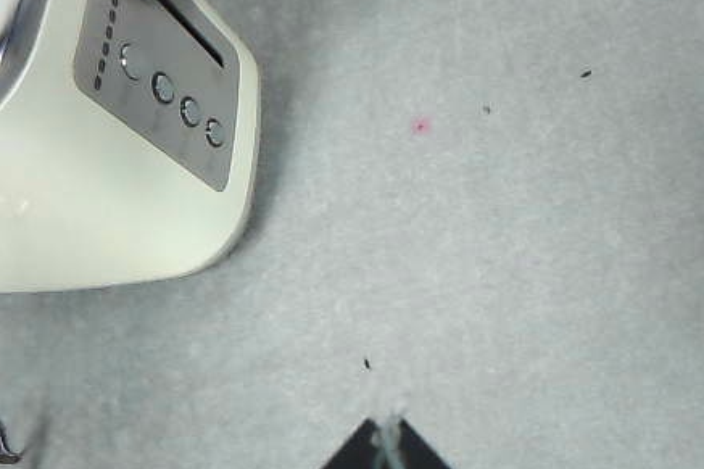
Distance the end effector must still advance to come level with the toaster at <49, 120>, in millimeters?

158

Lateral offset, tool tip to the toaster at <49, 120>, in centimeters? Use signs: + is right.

-12.8

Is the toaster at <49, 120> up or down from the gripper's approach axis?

up

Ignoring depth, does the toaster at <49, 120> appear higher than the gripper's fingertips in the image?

yes

